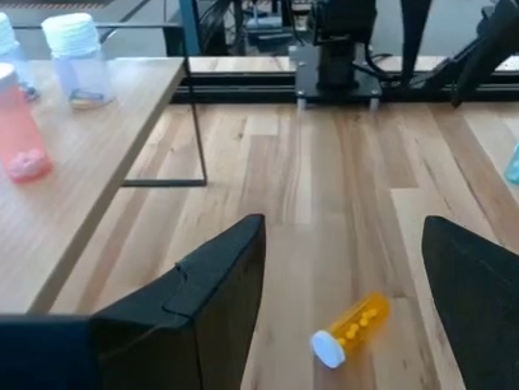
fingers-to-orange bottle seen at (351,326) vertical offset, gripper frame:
0.17 m down
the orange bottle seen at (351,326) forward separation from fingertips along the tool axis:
0.16 m
